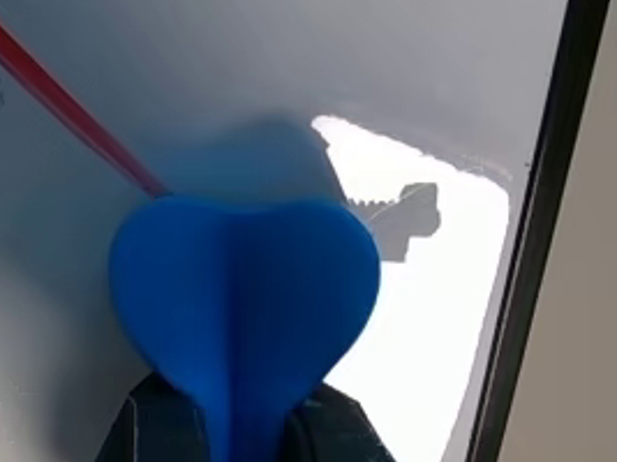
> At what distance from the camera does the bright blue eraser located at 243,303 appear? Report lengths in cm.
11.0 centimeters
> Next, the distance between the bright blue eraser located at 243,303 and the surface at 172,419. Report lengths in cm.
1.7 centimeters
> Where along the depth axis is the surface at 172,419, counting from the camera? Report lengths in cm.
10.1 centimeters
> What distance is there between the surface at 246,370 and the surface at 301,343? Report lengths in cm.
0.7 centimeters
